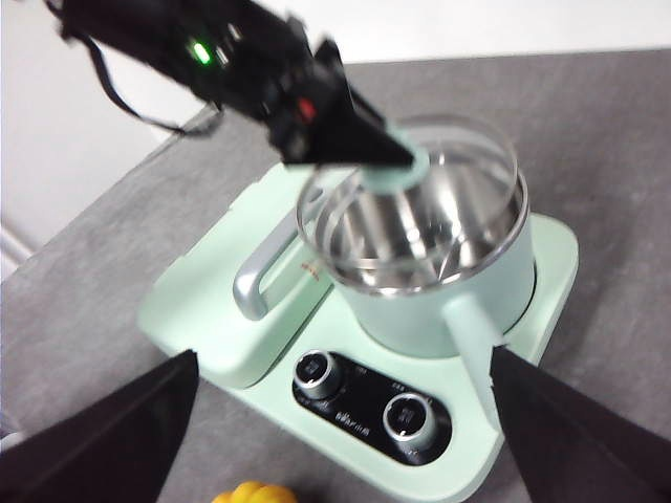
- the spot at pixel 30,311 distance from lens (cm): 69
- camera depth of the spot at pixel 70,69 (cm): 132
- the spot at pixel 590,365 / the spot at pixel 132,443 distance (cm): 36
